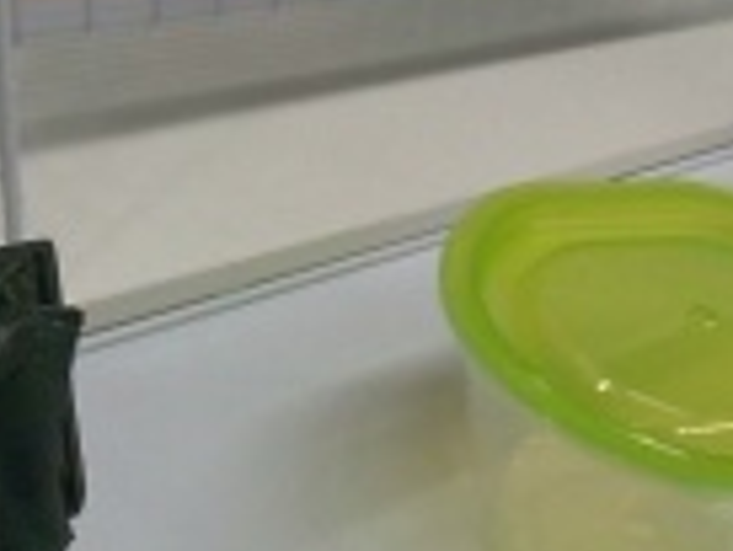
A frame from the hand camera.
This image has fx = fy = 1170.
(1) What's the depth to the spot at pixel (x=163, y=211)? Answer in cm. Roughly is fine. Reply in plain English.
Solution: The camera sees the spot at pixel (x=163, y=211) at a depth of 33 centimetres.
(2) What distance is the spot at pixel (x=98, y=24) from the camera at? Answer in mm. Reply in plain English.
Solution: Relative to the camera, the spot at pixel (x=98, y=24) sits at a depth of 441 millimetres.
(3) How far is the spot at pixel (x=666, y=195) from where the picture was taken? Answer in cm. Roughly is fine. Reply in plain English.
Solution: The distance from the camera to the spot at pixel (x=666, y=195) is 26 centimetres.
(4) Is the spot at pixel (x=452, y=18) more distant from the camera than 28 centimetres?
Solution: Yes
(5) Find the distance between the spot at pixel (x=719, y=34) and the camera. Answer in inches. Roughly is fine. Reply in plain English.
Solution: The estimated depth of the spot at pixel (x=719, y=34) from the camera is 20 inches.
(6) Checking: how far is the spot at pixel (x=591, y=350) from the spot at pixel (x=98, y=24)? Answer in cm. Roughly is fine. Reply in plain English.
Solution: The distance of the spot at pixel (x=591, y=350) from the spot at pixel (x=98, y=24) is about 29 centimetres.
